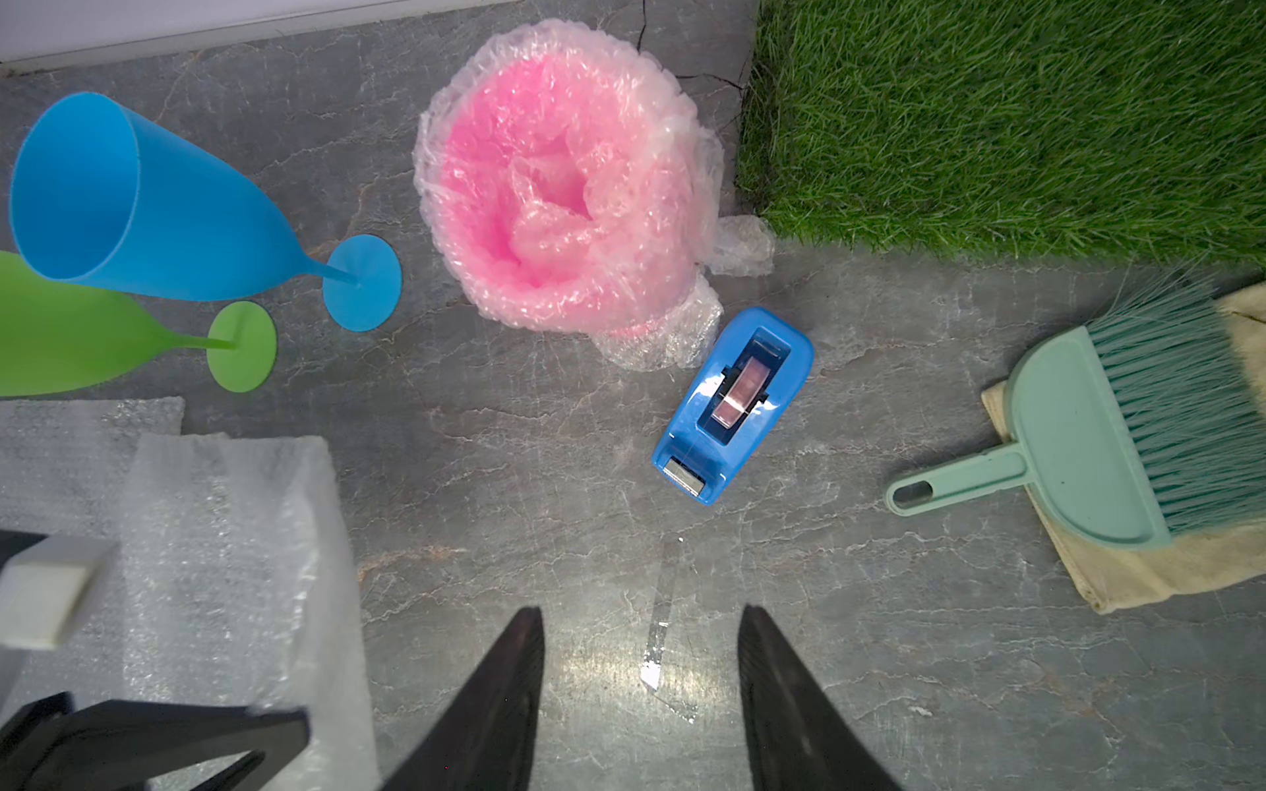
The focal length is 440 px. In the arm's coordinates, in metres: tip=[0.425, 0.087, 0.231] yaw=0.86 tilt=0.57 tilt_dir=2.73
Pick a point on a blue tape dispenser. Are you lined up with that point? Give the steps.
Blue tape dispenser: pixel (753, 374)
Spot straight below the gripper: (692, 498)
Offset right in the image ~ 0.036 m
Offset up in the image ~ 0.068 m
Image right, in the arm's axes = (cos(yaw), sin(yaw)) = (cos(0.86), sin(0.86)) = (0.652, 0.758)
Image up, in the arm's axes = (-sin(yaw), cos(yaw)) = (-0.758, 0.652)
Move = offset right * image right + offset up * image up = 0.036 * (0.652, 0.758) + 0.068 * (-0.758, 0.652) = (-0.028, 0.072) m
New position = tip + move = (0.425, 0.087) + (-0.028, 0.072) = (0.397, 0.159) m
Length of the move = sqrt((-0.028)**2 + 0.072**2) = 0.077 m
Lined up (within 0.02 m)? 0.077 >= 0.02, so no
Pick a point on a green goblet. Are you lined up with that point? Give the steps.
Green goblet: pixel (116, 333)
Spot straight below the gripper: (692, 498)
Offset right in the image ~ -0.368 m
Offset up in the image ~ 0.095 m
Image right, in the arm's axes = (cos(yaw), sin(yaw)) = (cos(0.86), sin(0.86)) = (0.652, 0.758)
Image up, in the arm's axes = (-sin(yaw), cos(yaw)) = (-0.758, 0.652)
Move = offset right * image right + offset up * image up = -0.368 * (0.652, 0.758) + 0.095 * (-0.758, 0.652) = (-0.312, -0.217) m
New position = tip + move = (0.425, 0.087) + (-0.312, -0.217) = (0.113, -0.130) m
Length of the move = sqrt((-0.312)**2 + (-0.217)**2) = 0.380 m
Lined up (within 0.02 m)? 0.380 >= 0.02, so no
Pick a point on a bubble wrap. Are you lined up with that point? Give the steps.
Bubble wrap: pixel (569, 166)
Spot straight below the gripper: (692, 498)
Offset right in the image ~ -0.041 m
Offset up in the image ~ 0.140 m
Image right, in the arm's axes = (cos(yaw), sin(yaw)) = (cos(0.86), sin(0.86)) = (0.652, 0.758)
Image up, in the arm's axes = (-sin(yaw), cos(yaw)) = (-0.758, 0.652)
Move = offset right * image right + offset up * image up = -0.041 * (0.652, 0.758) + 0.140 * (-0.758, 0.652) = (-0.133, 0.060) m
New position = tip + move = (0.425, 0.087) + (-0.133, 0.060) = (0.292, 0.147) m
Length of the move = sqrt((-0.133)**2 + 0.060**2) = 0.146 m
Lined up (within 0.02 m)? 0.146 >= 0.02, so no
